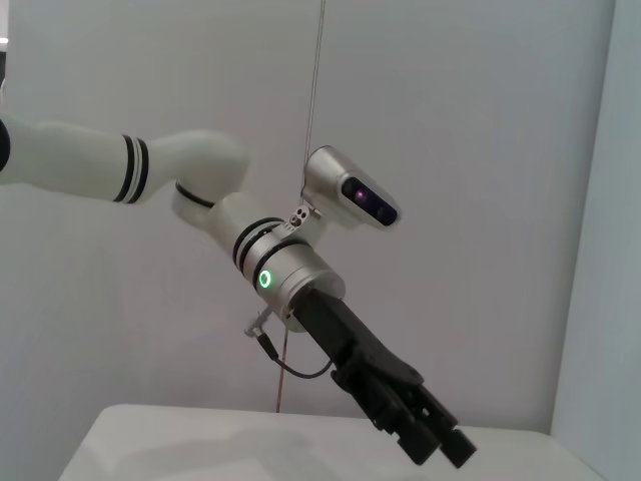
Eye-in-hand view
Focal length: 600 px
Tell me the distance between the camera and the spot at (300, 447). 678 mm
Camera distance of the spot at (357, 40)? 726 mm
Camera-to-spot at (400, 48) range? 731 mm
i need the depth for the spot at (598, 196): 730 mm
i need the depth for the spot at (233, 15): 713 mm
